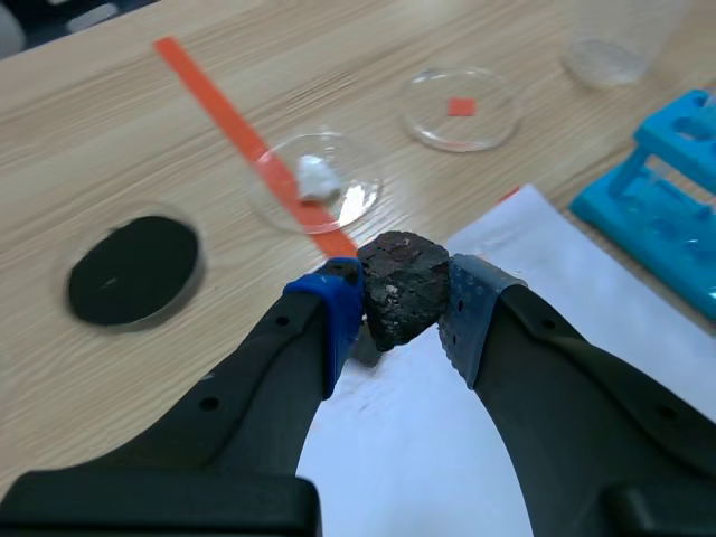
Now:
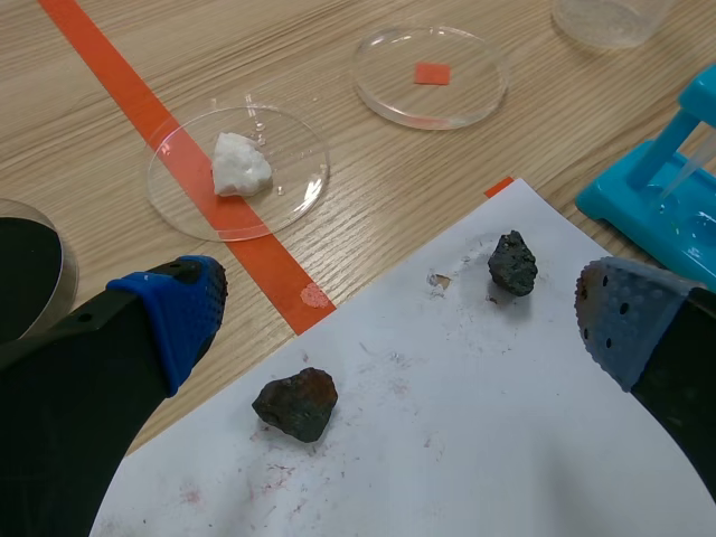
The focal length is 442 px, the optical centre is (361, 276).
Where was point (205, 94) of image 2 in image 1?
[287, 124]
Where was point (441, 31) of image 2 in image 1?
[469, 71]
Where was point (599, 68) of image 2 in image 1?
[597, 100]
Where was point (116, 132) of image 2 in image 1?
[225, 153]
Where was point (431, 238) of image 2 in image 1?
[457, 233]
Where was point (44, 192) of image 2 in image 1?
[177, 198]
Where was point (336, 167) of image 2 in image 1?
[386, 180]
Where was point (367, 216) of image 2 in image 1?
[410, 216]
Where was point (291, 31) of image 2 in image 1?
[350, 73]
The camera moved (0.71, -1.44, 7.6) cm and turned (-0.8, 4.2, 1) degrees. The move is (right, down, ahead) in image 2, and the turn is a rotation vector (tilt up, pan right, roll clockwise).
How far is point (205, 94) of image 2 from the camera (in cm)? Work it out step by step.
Match in image 1: (287, 124)
Lens distortion: small
With the camera's turn undone = (287, 124) rotated by (0.8, -4.2, -1) degrees = (250, 116)
Disparity in x = 250 − 205 = 45 px
Pixels from centre = 250 − 361 = -111 px
Depth = (focal length × move right − pixels from centre × move ahead) ÷ disparity = (442 × 0.71 − (-111) × 7.6) ÷ 45 = (313.82 − (-843.6)) ÷ 45 = 1157.42 ÷ 45 = 25.7 cm
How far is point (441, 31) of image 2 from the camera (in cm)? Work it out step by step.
Match in image 1: (469, 71)
Lens distortion: small
With the camera's turn undone = (469, 71) rotated by (0.8, -4.2, -1) degrees = (432, 65)
Disparity in y = 65 − 31 = 34 px
Pixels from centre = 65 − 276 = -211 px
Depth = (focal length × move down − pixels from centre × move ahead) ÷ disparity = (442 × (-1.44) − (-211) × 7.6) ÷ 34 = (-636.48 − (-1603.6)) ÷ 34 = 967.12 ÷ 34 = 28.4 cm
